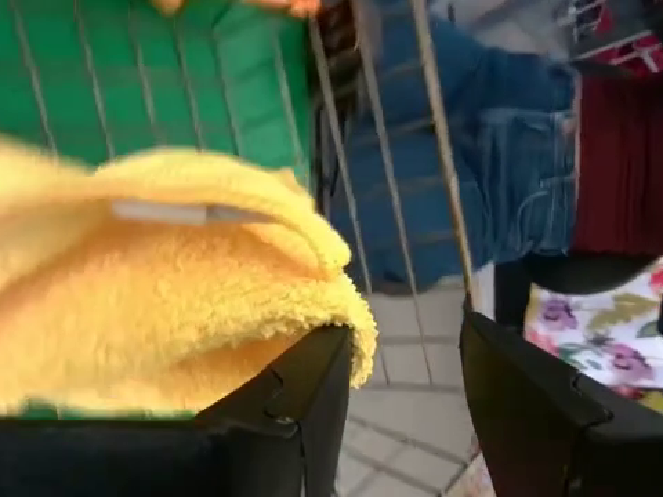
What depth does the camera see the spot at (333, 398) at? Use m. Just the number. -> 0.077
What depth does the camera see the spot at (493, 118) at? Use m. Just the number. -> 0.610
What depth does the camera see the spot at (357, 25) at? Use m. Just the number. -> 0.297
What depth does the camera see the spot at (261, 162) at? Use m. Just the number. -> 0.298
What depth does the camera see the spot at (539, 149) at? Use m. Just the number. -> 0.608
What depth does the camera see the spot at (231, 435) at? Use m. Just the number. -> 0.036
